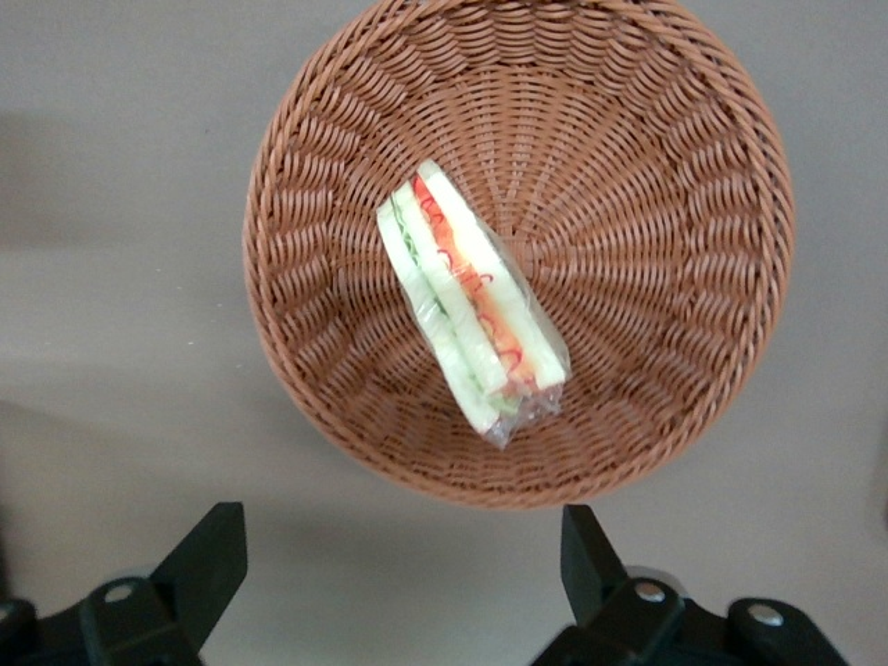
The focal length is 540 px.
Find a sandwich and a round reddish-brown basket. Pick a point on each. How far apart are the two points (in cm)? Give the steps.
Sandwich: at (472, 312), depth ≈ 24.5 cm
Round reddish-brown basket: at (666, 207), depth ≈ 31.4 cm
Difference in the image plane ≈ 13.4 cm
Depth difference = 31.4 − 24.5 = 6.9 cm
Total distance = √(difference in the image plane² + depth difference²) = √(13.4² + 6.9²) = 15.1 cm
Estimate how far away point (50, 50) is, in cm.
32.0
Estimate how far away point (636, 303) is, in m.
0.330
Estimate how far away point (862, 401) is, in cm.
35.2
